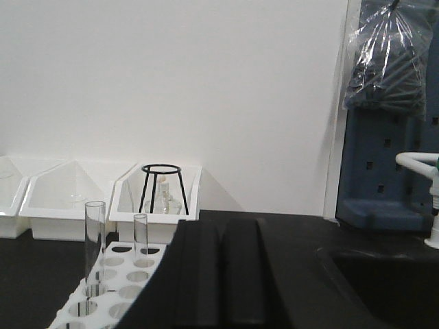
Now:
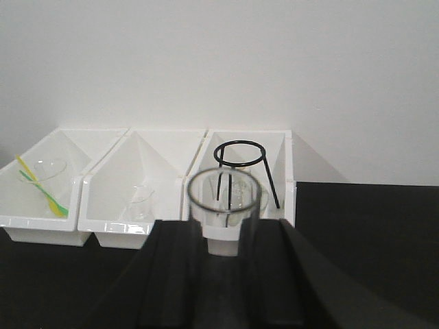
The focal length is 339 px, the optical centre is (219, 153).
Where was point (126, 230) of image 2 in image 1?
[62, 215]
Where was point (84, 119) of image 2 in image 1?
[30, 149]
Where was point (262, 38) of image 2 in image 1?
[182, 97]
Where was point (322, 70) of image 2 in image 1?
[222, 122]
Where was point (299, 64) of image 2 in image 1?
[207, 117]
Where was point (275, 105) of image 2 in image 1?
[190, 146]
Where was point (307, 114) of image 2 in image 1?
[213, 154]
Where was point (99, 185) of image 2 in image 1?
[42, 186]
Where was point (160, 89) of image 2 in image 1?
[102, 127]
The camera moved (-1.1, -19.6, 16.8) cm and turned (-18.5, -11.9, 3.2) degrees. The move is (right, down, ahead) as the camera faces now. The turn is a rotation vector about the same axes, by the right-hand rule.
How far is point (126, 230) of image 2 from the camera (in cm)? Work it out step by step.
Match in image 1: (62, 215)
Lens distortion: small
Corrected for the turn = (62, 215) rotated by (18.5, 11.9, -3.2) degrees = (143, 110)
Parallax in y = 110 - 230 = -120 px
Pixels from centre = 110 - 153 = -43 px
Depth = (focal length * move down - pixels from centre * move ahead) / parallax = (339 * (-19.6) - (-43) * 16.8) / (-120) = (-6644.4 - (-722.4)) / (-120) = -5922 / (-120) = 49.4 cm
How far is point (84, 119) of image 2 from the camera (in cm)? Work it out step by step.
Match in image 1: (30, 149)
Lens distortion: small
Corrected for the turn = (30, 149) rotated by (18.5, 11.9, -3.2) degrees = (104, 49)
Parallax in y = 49 - 119 = -70 px
Pixels from centre = 49 - 153 = -104 px
Depth = (focal length * move down - pixels from centre * move ahead) / parallax = (339 * (-19.6) - (-104) * 16.8) / (-70) = (-6644.4 - (-1747.2)) / (-70) = -4897.2 / (-70) = 70.0 cm
